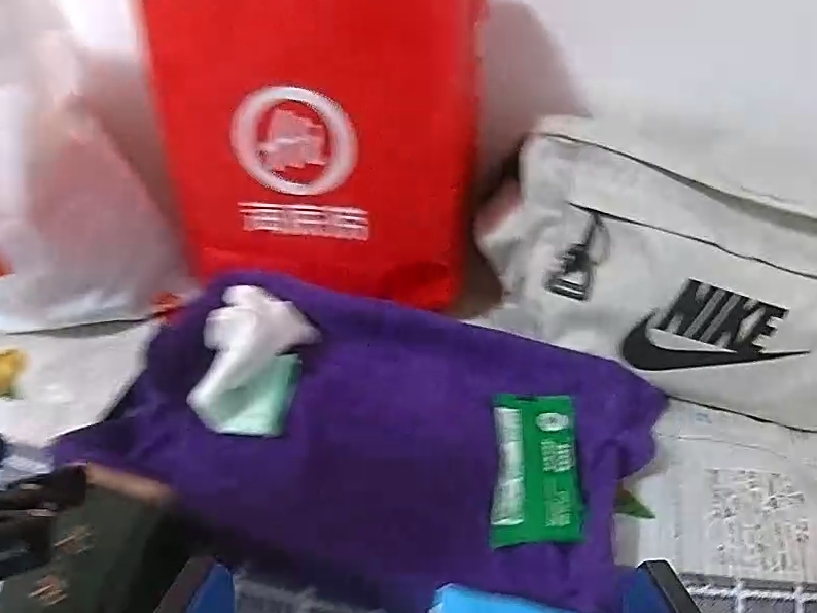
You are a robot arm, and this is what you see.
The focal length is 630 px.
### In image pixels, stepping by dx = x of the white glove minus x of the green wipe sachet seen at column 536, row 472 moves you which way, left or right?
left

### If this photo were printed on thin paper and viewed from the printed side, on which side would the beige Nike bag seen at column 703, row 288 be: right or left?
right

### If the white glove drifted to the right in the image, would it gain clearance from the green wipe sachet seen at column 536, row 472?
no

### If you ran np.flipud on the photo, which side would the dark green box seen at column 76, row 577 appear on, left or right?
left

